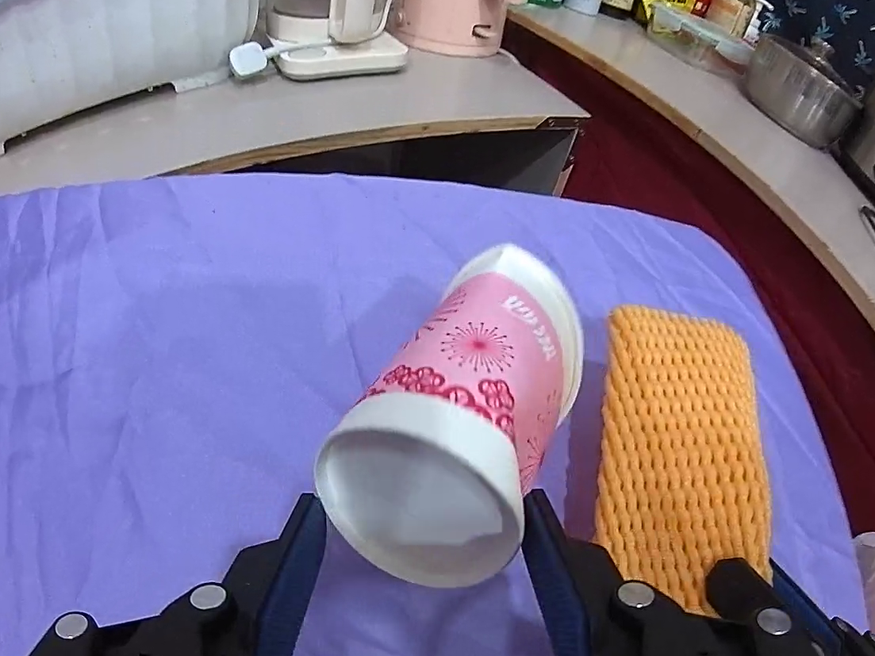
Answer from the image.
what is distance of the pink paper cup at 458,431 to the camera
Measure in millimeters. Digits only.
97

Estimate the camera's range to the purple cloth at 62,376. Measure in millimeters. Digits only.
180

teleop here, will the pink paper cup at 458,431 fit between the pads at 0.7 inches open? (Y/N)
N

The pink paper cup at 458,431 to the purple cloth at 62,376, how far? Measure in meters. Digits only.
0.190

